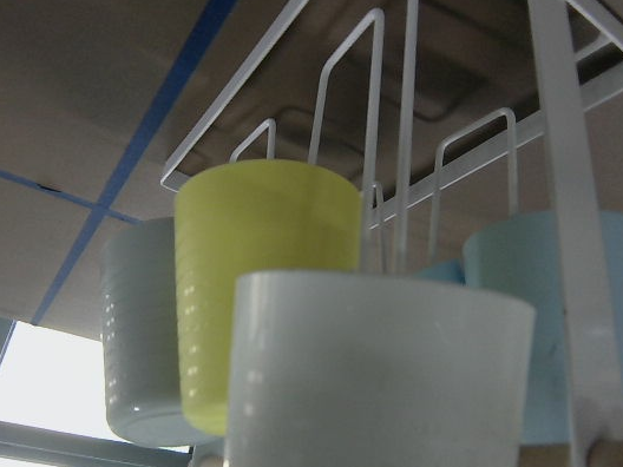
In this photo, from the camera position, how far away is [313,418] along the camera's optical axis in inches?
4.04

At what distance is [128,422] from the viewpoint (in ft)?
0.706

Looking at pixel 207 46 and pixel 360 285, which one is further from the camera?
pixel 207 46

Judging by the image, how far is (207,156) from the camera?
0.326 metres

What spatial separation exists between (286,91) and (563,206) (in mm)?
160

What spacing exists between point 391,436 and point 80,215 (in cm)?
37.3

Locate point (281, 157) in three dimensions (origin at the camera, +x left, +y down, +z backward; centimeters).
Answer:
(1.8, -4.5, -31.9)

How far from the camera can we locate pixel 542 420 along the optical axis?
0.174 m

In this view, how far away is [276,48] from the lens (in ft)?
0.810

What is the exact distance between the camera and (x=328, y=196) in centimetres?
18.5

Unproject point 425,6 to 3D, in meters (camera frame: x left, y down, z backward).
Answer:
(-0.045, -0.090, -0.218)

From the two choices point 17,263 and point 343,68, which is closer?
point 343,68

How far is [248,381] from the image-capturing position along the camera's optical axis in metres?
0.115

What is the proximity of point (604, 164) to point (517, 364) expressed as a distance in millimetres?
221

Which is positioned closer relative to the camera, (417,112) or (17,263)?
(417,112)

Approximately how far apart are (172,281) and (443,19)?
0.501 ft

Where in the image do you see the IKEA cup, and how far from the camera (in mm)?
(384, 405), 100 mm

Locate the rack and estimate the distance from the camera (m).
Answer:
(565, 133), 0.161 m

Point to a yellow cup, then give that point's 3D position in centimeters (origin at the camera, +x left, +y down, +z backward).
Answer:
(262,222), at (1.6, -0.4, -17.5)

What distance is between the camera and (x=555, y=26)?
0.183 m
